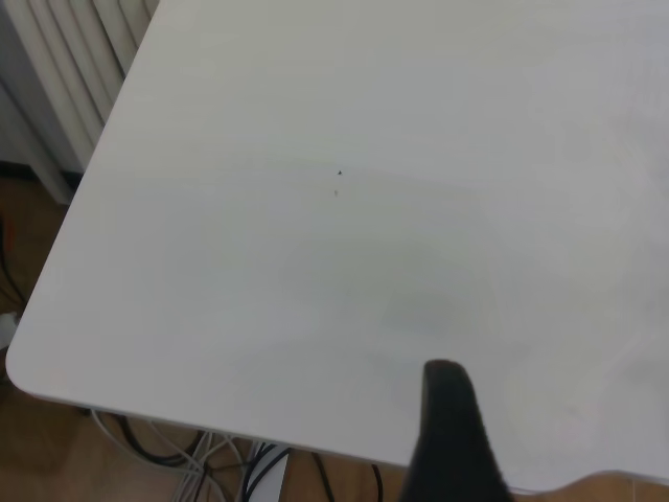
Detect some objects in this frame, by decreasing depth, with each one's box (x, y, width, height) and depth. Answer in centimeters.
- black cable: [112, 415, 92, 52]; 139.4 cm
- white radiator: [0, 0, 158, 169]; 89.0 cm

